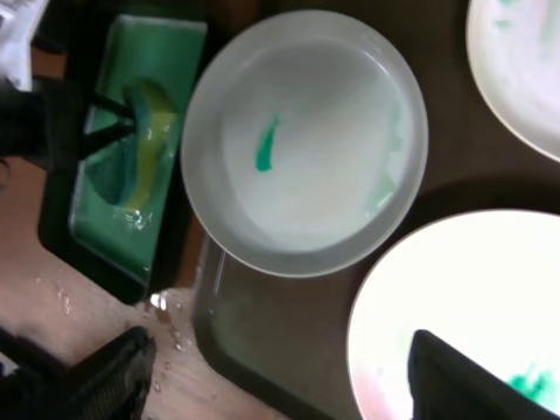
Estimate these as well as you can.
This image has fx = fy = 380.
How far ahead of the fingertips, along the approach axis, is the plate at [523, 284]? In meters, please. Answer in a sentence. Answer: Counting only the direction the gripper points, the plate at [523, 284] is ahead of the jaw tips by 0.114 meters.
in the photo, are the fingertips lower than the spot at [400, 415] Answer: No.
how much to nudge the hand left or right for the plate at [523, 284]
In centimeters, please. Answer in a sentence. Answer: The left/right displacement of the plate at [523, 284] relative to the tool tip is 14.6 centimeters to the right.
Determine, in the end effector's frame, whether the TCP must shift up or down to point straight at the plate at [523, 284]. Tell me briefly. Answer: Move the gripper down.
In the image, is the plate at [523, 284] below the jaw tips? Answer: No.
